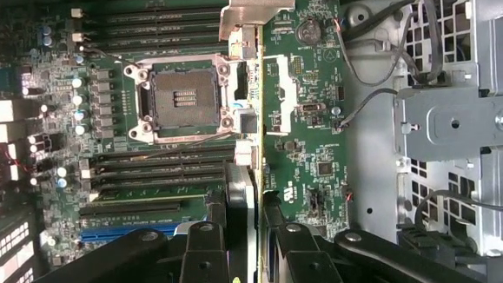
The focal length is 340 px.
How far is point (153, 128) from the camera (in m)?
0.302
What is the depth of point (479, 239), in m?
0.239
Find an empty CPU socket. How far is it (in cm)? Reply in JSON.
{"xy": [183, 97], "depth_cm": 30.3}
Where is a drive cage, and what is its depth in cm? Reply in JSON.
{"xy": [452, 123], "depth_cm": 23.2}
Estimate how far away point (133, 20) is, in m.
0.299
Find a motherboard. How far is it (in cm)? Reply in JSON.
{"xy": [313, 114], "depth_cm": 30.7}
